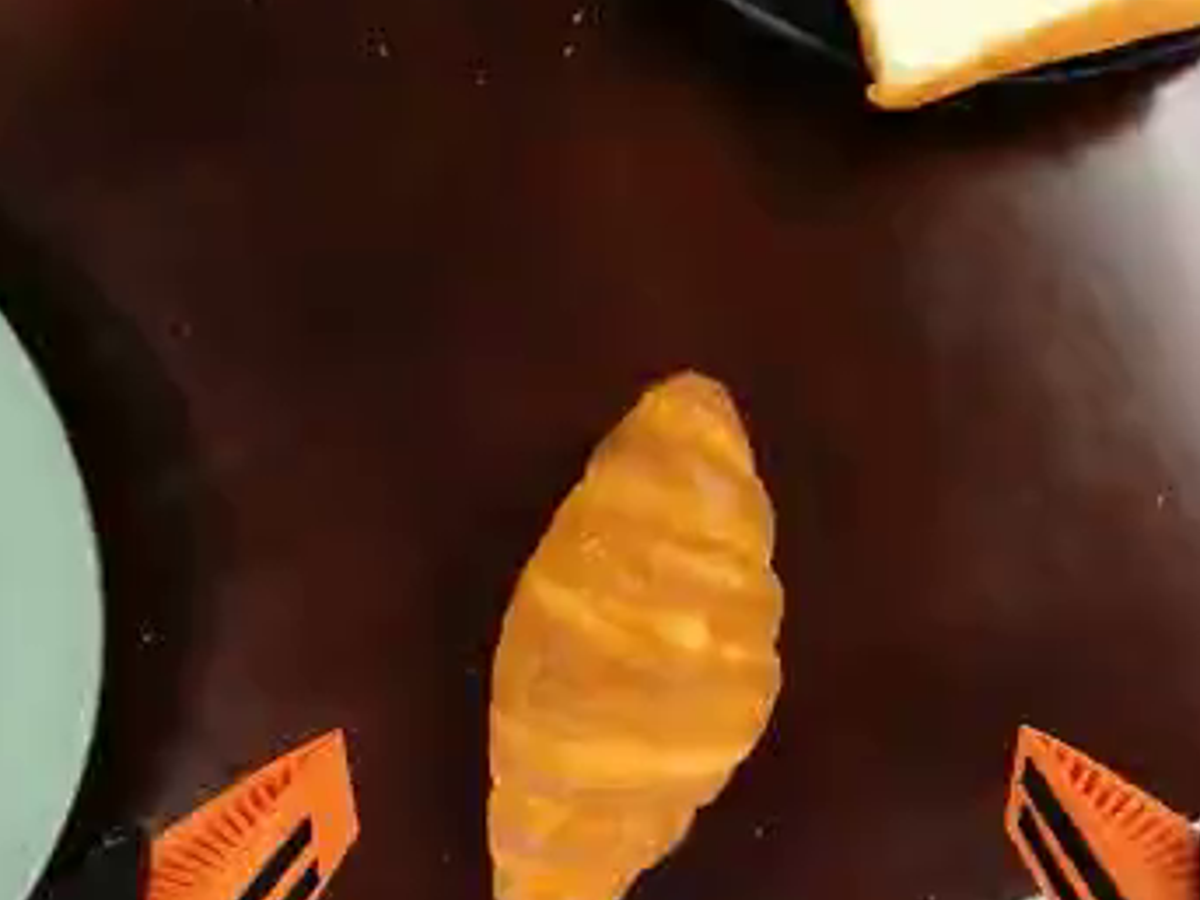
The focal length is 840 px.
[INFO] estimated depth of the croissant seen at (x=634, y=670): 0.18 meters.
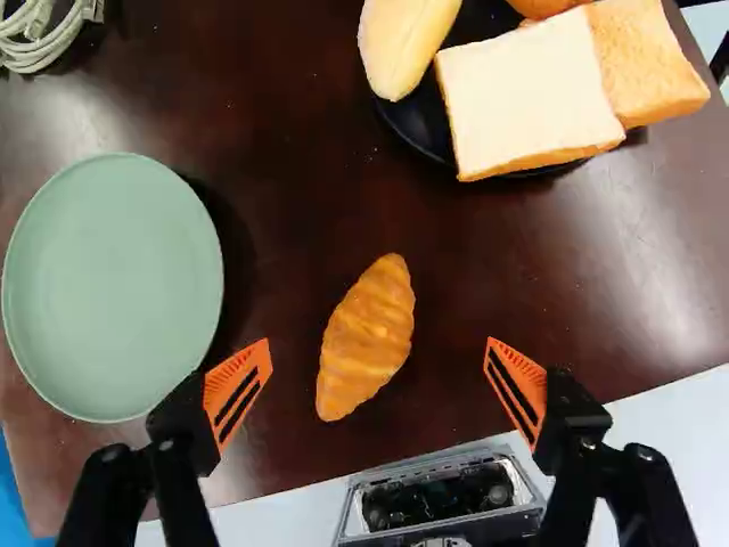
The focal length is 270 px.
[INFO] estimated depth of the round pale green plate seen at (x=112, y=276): 0.26 meters.
